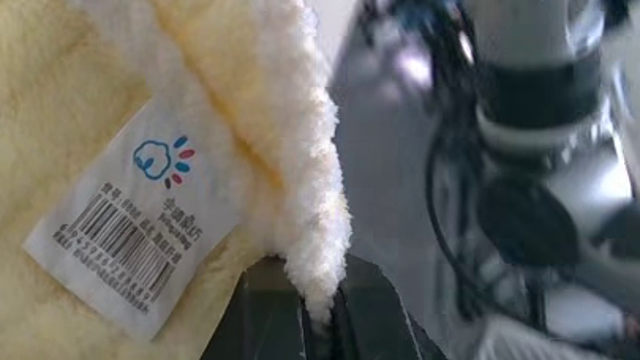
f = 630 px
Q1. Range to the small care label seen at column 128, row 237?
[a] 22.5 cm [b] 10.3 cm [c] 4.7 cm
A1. b

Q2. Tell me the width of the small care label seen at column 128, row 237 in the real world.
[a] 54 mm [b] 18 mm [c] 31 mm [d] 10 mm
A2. c

